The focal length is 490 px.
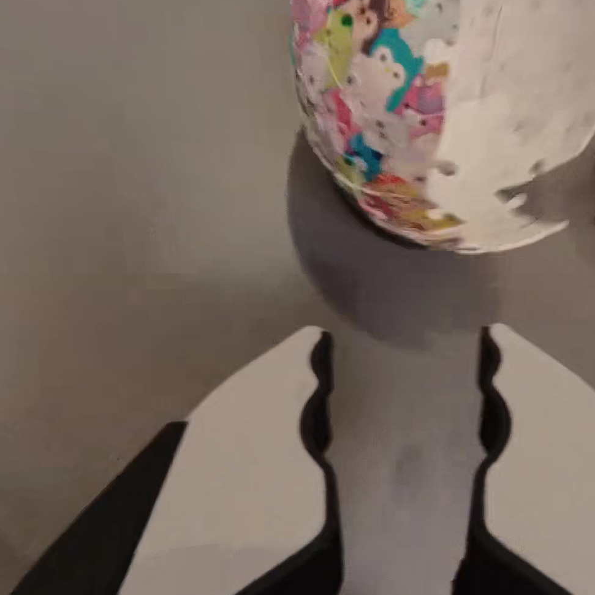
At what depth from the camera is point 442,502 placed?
21.3 cm

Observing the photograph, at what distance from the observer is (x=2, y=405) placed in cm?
21.6

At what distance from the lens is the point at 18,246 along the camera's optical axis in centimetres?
22.9

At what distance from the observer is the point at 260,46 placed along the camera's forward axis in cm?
25.3

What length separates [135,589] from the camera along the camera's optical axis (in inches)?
2.59

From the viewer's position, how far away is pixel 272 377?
0.106 metres

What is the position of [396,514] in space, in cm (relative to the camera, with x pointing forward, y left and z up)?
(21.1, -4.7, -10.1)

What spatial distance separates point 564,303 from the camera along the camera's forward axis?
23.5cm

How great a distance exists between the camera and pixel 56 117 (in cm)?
24.1

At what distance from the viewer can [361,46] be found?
14.0 cm
